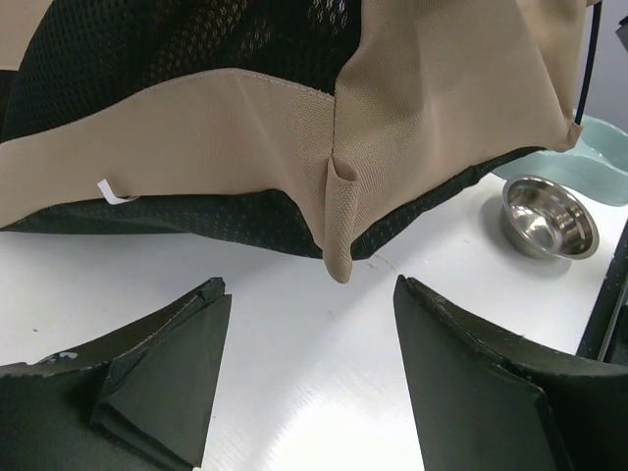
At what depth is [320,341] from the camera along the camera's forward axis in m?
0.366

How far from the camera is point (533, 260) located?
48.9 centimetres

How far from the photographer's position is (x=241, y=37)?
14.0 cm

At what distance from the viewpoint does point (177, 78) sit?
0.154m

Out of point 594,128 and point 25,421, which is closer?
point 25,421

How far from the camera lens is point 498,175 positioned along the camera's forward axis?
570mm

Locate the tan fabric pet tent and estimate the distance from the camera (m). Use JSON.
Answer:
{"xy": [196, 137], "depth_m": 0.171}

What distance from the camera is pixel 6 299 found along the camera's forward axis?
12.65 inches

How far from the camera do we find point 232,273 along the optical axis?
38.4 centimetres

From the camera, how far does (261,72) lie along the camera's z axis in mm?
139

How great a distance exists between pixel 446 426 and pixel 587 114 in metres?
0.816

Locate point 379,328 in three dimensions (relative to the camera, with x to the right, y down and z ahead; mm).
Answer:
(63, 87, 388)

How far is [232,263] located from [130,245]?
99mm

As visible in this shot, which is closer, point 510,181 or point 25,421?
point 25,421

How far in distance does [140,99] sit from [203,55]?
0.037 metres

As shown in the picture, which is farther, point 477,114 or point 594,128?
point 594,128

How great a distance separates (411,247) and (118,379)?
0.416 metres

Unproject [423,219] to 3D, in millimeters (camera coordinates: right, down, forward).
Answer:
(135, -28, 486)
